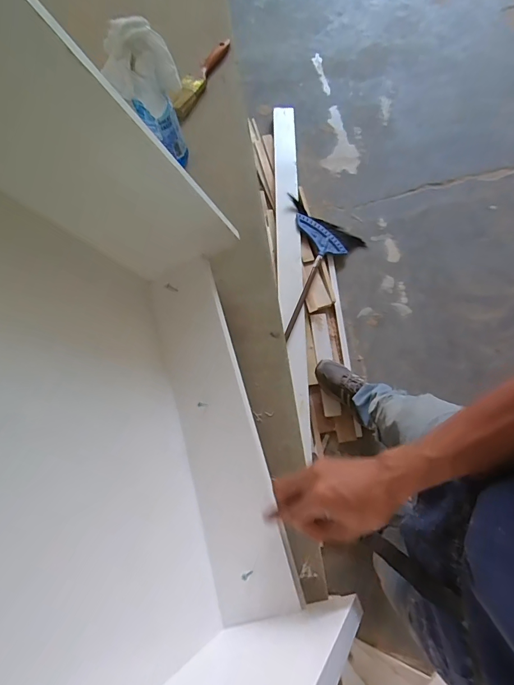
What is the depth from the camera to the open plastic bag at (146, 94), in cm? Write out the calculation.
Edges: (112, 19), (186, 169)
Physical size across the view ~ 27.1 cm
Size in the image = sqrt((186 - 112)**2 + (169 - 19)**2) = 167 px
Focal length ~ 390 px
Distance = focal length * physical size / size in the image = 390 * 27.1 / 167 = 63.3 cm
